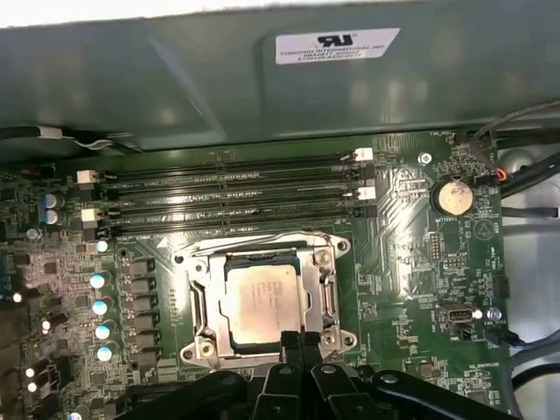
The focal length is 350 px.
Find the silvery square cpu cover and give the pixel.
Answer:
(263, 297)

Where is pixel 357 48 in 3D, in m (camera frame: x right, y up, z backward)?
(0.021, 0.044, -0.092)

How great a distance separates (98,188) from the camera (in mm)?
187

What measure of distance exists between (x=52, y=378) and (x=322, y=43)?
0.218m

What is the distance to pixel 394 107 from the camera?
153mm

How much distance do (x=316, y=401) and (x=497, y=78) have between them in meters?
0.129

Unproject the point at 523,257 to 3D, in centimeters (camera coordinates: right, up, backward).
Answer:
(15.6, -2.8, -21.9)

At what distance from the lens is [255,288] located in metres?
0.194

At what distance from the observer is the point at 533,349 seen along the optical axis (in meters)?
0.174

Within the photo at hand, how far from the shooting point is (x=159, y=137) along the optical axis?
0.594 ft

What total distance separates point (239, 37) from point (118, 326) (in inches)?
7.12

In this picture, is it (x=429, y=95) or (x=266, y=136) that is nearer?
(x=429, y=95)

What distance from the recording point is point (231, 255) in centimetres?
19.7

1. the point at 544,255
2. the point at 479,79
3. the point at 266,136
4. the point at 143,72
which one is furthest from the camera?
the point at 544,255

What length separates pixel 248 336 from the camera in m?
0.194

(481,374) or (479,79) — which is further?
(481,374)

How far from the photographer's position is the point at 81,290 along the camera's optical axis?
0.200 meters

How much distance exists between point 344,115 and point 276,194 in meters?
0.059
